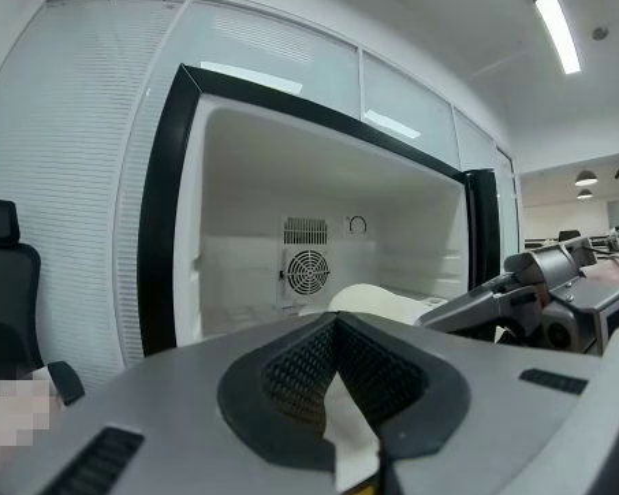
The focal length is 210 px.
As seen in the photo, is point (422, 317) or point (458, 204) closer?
point (422, 317)

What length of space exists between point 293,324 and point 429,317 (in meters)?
0.124

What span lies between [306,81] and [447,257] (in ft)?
3.509

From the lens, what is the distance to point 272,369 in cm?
7.1

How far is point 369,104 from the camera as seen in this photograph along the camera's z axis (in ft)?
3.283

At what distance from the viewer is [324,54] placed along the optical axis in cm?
88.2

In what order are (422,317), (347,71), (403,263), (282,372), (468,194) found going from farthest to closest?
(347,71)
(403,263)
(468,194)
(422,317)
(282,372)

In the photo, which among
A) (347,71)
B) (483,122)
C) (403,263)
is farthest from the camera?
(483,122)

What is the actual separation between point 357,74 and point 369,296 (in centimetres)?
135.9

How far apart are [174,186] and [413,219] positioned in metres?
0.371

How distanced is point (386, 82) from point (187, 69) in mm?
1489

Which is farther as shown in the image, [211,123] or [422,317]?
[422,317]

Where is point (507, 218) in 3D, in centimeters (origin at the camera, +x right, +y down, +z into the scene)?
(260.3, -29.1, 199.2)

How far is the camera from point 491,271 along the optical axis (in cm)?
25.6

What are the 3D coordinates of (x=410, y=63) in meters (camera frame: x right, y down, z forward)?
(0.802, -1.486, 1.145)

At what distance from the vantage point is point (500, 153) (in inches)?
76.07

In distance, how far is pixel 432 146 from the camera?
4.045 feet

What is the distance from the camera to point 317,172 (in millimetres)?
236

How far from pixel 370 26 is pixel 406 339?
6.503 feet

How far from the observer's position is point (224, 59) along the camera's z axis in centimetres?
70.0

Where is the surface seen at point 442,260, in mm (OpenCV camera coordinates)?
(222, 28, 308)

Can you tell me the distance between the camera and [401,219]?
1.258 feet

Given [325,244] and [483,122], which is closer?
[325,244]
